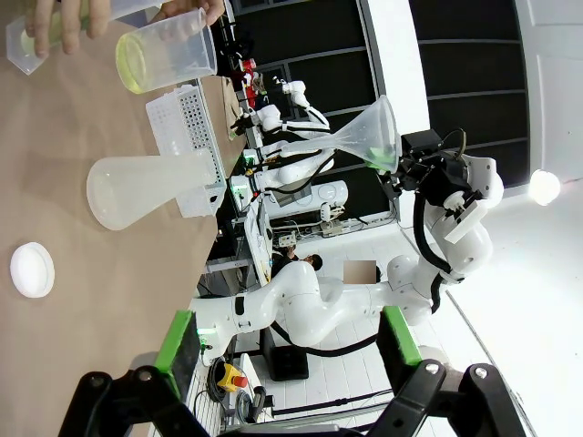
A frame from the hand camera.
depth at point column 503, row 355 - 258.8 cm
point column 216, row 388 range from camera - 95.3 cm
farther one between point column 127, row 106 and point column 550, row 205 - point column 550, row 205
